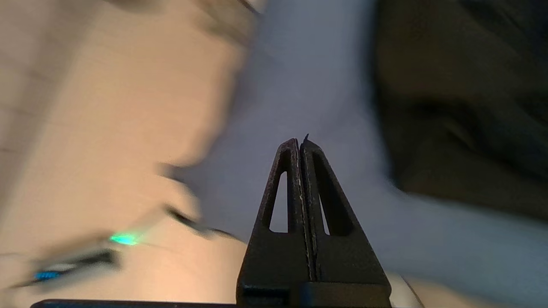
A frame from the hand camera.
distance camera to the spot at x=388, y=31 ... 17.0 in
measured depth of the garment @ x=462, y=107 ... 16.0 in
dist the garment @ x=462, y=107 to the spot at x=246, y=102 ... 12.5 in
lens-to-spot at x=239, y=190 distance ... 16.4 in
the spot at x=246, y=102 depth value ... 16.4 in
range to the spot at x=313, y=103 ... 16.5 in
depth to the spot at x=483, y=107 ... 15.9 in
